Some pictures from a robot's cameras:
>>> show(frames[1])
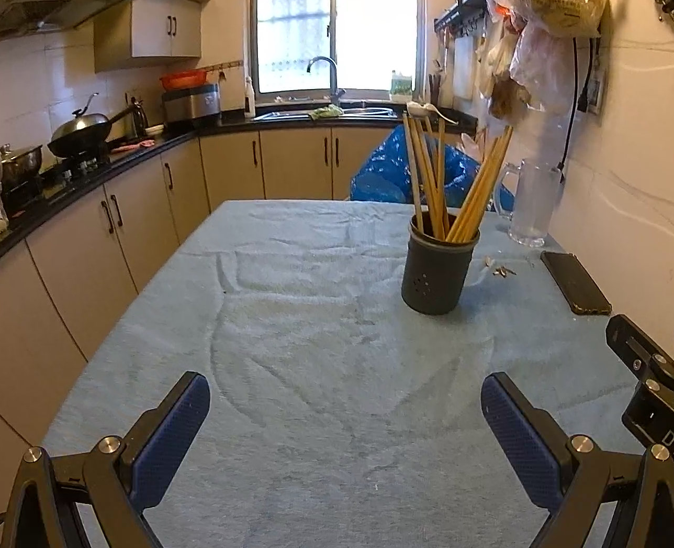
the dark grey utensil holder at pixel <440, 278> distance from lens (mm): 342
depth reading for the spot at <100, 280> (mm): 922
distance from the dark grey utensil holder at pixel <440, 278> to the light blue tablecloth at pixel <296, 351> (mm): 174
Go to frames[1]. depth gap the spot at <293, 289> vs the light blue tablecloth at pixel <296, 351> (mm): 87
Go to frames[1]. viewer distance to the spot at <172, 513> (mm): 171
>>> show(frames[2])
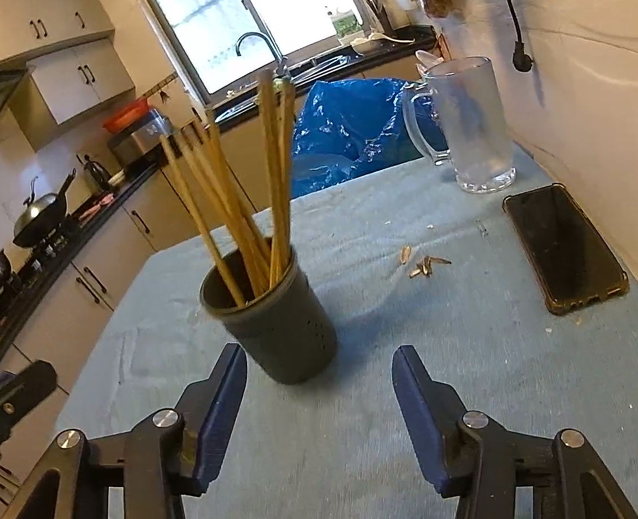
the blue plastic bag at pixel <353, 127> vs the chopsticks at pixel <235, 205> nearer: chopsticks
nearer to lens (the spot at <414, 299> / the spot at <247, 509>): spot at <247, 509>
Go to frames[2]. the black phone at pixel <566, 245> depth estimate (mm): 248
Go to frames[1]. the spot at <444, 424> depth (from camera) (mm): 247
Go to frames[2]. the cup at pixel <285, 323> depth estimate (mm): 243
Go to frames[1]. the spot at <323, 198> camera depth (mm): 1643
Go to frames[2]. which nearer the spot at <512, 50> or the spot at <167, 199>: spot at <512, 50>
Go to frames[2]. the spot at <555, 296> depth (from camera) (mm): 221
